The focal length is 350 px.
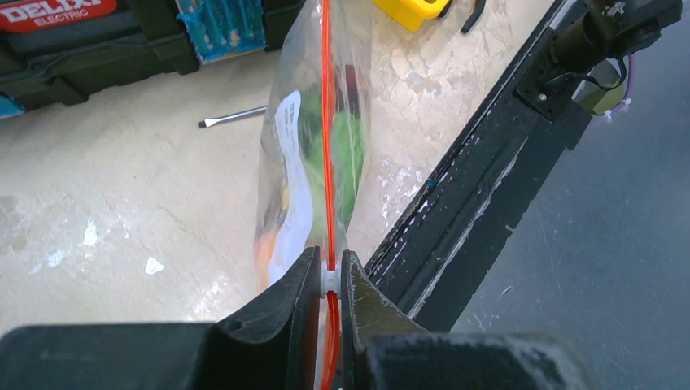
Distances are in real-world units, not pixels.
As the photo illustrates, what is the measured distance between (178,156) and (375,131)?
226 millimetres

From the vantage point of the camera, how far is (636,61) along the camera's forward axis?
0.511 metres

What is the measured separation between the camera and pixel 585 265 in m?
0.440

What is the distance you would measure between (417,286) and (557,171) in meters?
0.244

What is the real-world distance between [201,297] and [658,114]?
65.5 centimetres

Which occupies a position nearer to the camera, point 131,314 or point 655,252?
point 131,314

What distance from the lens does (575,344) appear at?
0.419 meters

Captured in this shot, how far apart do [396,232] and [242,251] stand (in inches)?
6.86

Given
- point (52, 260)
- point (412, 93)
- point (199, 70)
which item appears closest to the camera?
point (52, 260)

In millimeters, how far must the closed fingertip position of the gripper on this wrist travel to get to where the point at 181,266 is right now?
279

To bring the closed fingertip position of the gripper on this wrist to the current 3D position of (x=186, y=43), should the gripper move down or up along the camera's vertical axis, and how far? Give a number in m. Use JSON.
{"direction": "up", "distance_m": 0.158}

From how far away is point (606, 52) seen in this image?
0.407 metres

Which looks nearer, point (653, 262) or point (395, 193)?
point (395, 193)

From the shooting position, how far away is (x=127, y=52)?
297 millimetres

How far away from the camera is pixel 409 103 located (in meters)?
0.443

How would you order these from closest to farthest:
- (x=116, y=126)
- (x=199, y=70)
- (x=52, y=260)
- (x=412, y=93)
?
(x=52, y=260), (x=116, y=126), (x=199, y=70), (x=412, y=93)

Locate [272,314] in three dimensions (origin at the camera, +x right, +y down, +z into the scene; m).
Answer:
(-0.017, 0.027, 0.079)

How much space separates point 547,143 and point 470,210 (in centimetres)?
14.6

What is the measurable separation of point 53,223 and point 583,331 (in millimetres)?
604

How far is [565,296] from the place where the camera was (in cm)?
42.8

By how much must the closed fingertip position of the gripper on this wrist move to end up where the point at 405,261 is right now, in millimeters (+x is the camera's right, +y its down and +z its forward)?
(72, 50, 257)

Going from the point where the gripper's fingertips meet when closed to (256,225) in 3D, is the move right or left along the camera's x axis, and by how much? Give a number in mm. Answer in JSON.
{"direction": "left", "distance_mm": 93}

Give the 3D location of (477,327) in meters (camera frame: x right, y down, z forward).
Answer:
(0.147, 0.152, 0.402)

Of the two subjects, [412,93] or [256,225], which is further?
[412,93]

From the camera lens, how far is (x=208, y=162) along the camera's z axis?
38.7 centimetres

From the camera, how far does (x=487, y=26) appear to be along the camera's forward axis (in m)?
0.484

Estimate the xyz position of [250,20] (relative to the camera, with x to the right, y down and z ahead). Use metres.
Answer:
(-0.088, -0.156, 0.310)
